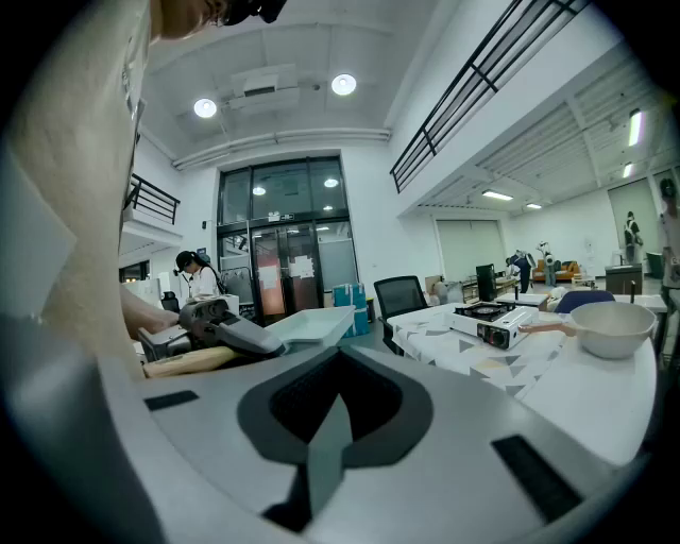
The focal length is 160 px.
> What is the depth value of pixel (353, 252)?
It's roughly 3.88 meters from the lens.
> Do you think pixel (472, 219) or pixel (244, 220) is closer to the camera?
Pretty sure it's pixel (244, 220).
> What's the straight distance from pixel (472, 219) over to pixel (274, 276)?
It's about 6.03 meters.
> Does the gap between the lens and pixel (384, 231) exceed 4.8 meters? True or false?
false
> What's the straight distance from pixel (384, 231) over to pixel (244, 220)?
They're about 3.45 meters apart.
> How far apart are pixel (386, 124) and pixel (277, 205) in real space, point to point?
Best guess: 3.60 meters.
> I'd like the distance from the camera to pixel (277, 205).
Maybe 3.73 meters.
> Could you estimate how far pixel (386, 124) is from the camera?
It's 3.34 meters away.
